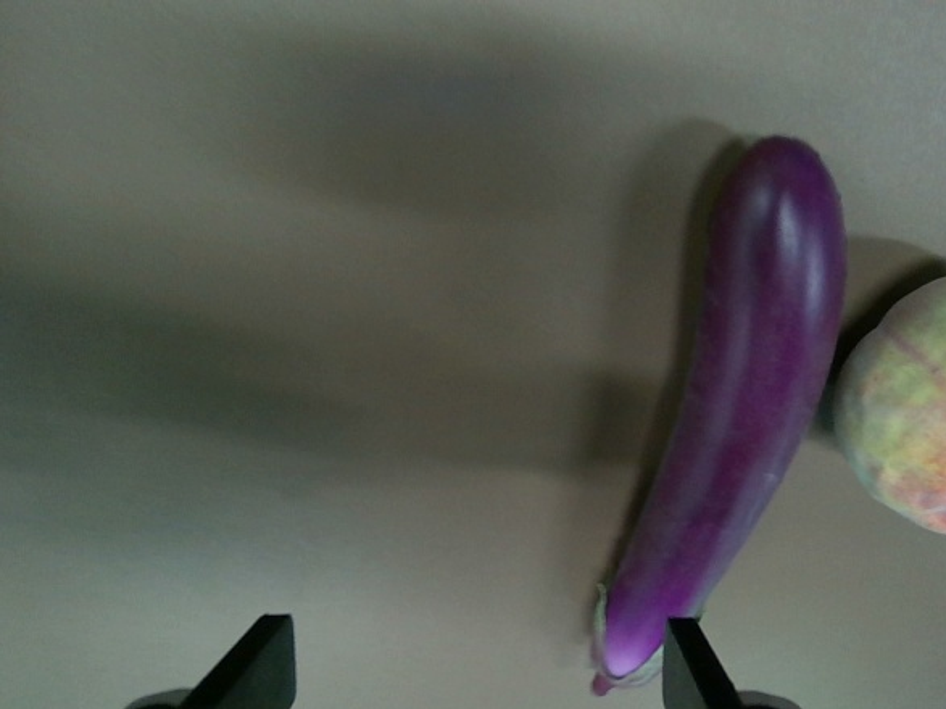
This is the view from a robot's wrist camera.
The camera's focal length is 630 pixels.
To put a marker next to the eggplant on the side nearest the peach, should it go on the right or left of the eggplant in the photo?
Right

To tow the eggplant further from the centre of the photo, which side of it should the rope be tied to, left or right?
Right

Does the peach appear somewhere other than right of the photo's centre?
No

